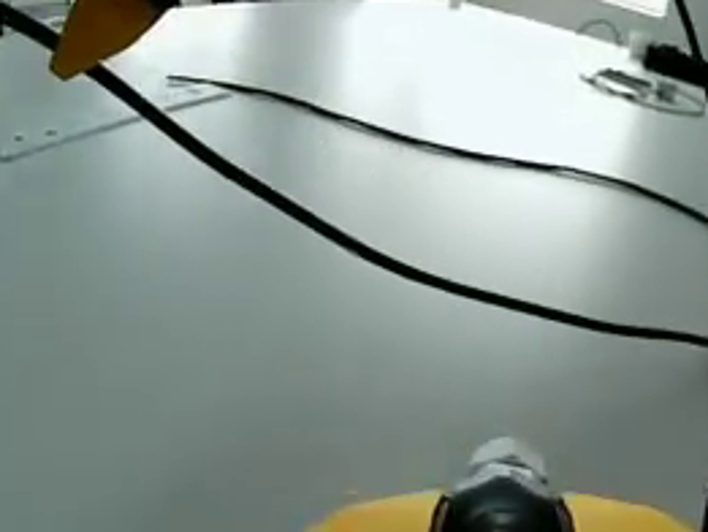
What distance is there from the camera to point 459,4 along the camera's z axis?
187.1 centimetres

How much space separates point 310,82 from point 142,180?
35.5cm

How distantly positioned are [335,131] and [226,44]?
0.423 metres

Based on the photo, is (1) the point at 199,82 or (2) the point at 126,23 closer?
(2) the point at 126,23

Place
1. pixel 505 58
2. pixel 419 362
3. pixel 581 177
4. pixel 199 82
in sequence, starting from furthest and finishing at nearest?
pixel 505 58
pixel 199 82
pixel 581 177
pixel 419 362

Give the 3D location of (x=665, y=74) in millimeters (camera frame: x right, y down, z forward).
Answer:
(877, -559, 1412)

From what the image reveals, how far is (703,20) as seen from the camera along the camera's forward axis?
6.062 ft

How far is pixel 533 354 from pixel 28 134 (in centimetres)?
50.6

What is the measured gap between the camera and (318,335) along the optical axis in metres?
0.310

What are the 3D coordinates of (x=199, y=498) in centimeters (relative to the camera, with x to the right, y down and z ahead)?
(-6.7, 9.2, 21.5)

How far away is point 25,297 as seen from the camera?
0.997 ft

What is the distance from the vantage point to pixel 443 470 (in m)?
0.237

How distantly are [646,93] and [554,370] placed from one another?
3.172 ft

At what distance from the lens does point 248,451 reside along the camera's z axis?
23.9cm

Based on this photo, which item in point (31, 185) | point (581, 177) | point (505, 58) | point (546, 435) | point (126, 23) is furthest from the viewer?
point (505, 58)

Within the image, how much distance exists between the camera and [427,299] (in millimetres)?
347

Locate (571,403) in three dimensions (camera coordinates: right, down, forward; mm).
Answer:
(110, 73, 278)

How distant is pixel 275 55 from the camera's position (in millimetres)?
851

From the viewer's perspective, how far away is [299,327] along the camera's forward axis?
0.314 m

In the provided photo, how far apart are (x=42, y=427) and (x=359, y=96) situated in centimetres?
57.4

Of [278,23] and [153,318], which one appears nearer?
[153,318]

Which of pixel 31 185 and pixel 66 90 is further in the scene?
pixel 66 90

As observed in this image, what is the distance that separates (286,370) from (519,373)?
0.123 metres
